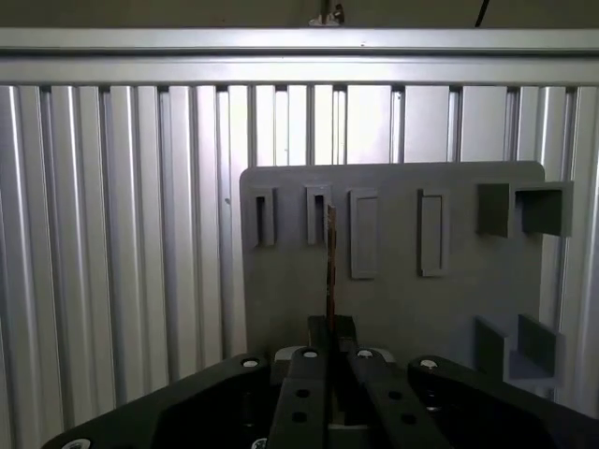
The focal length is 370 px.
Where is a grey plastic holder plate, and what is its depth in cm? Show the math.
Pixel: (418, 273)
Edges: (245, 268), (540, 263)
Span in pixels = √((540 - 245)² + (268 - 263)²) = 295 px
Real span ≈ 20.5 cm
Distance from the camera = focal length × real span / span in pixels = 370 × 20.5 / 295 = 25.7 cm
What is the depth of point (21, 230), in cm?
25.7
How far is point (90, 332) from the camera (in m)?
0.27
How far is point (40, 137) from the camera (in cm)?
25.0
